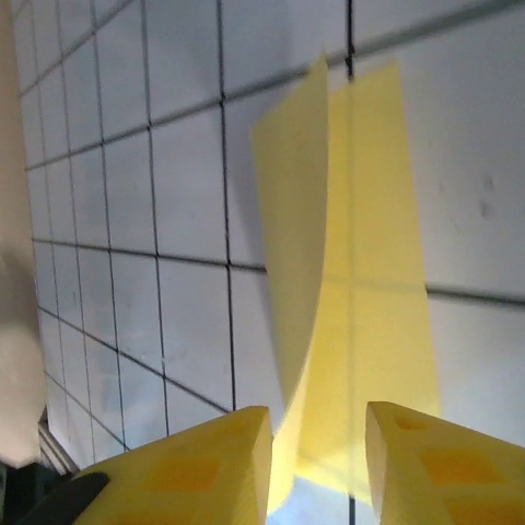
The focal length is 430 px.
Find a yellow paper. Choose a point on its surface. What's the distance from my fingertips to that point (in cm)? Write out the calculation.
Where the fingertips would meet: pixel (316, 426), depth ≈ 9.3 cm
Yellow paper: pixel (345, 265), depth ≈ 20.3 cm
Forward = object depth - fingertip depth = 20.3 - 9.3 = 11.0 cm
Right of the fingertips ≈ 1.6 cm
Down from the fingertips ≈ -3.5 cm
Total distance = sqrt(forward^2 + right^2 + down^2) = sqrt(11.0^2 + 1.6^2 + (-3.5)^2) = 11.7 cm
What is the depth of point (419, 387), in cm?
18.0
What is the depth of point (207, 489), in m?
0.06
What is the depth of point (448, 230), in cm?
16.4
